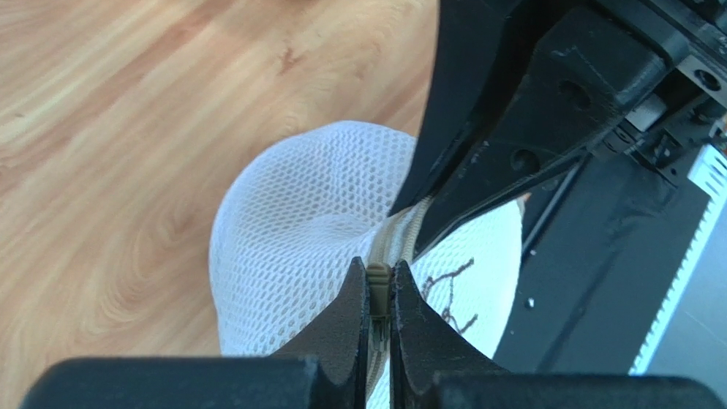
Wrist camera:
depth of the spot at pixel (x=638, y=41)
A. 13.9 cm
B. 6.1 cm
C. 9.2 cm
C.
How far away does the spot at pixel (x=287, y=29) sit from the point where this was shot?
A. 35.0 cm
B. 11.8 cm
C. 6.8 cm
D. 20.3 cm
A.
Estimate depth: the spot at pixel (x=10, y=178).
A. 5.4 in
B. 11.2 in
B.
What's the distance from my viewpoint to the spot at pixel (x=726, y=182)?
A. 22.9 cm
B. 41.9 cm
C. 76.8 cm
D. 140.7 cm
B.
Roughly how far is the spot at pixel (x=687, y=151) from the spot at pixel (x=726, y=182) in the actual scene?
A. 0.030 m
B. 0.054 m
B.
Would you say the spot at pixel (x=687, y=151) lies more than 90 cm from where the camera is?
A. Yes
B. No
B.
